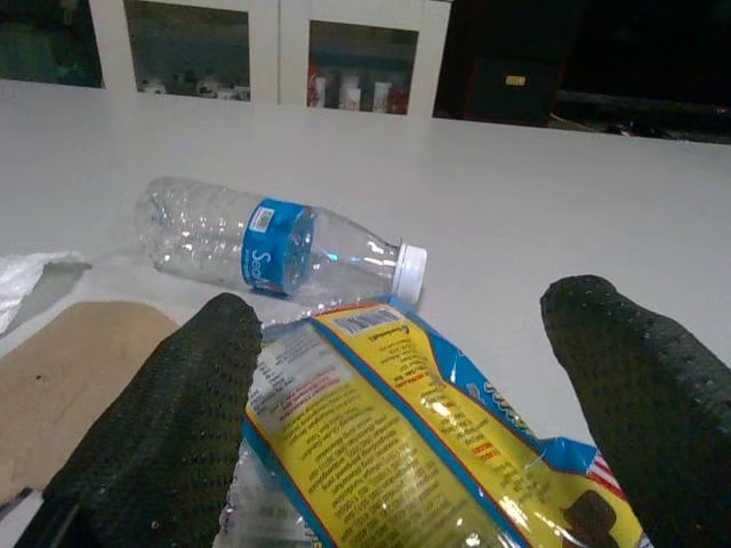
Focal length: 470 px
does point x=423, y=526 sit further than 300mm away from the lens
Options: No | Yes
No
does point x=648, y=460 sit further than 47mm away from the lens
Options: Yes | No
Yes
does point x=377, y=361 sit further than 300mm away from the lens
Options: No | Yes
No
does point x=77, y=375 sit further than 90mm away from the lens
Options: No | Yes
Yes
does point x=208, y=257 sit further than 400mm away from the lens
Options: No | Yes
No
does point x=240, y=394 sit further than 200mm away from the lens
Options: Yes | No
No
